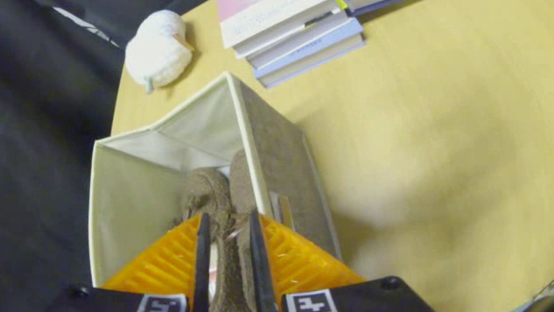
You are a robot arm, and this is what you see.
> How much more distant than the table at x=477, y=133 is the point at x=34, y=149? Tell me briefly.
It's 8 in deeper.
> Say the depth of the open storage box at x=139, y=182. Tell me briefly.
That's 11 in.
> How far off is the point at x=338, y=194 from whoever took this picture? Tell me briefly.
It's roughly 13 in from the lens.
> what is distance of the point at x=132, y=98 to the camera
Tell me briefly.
Estimated at 22 in.
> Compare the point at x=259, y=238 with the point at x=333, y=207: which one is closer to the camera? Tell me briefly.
That's the point at x=259, y=238.
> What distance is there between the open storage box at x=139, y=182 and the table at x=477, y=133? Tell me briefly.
Approximately 15 in.
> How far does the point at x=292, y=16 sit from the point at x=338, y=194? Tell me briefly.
It's about 10 in.
